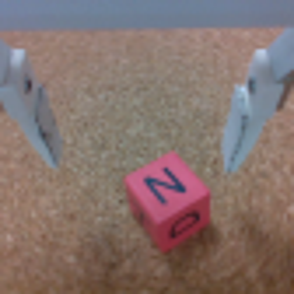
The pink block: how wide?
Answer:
About 0.03m.
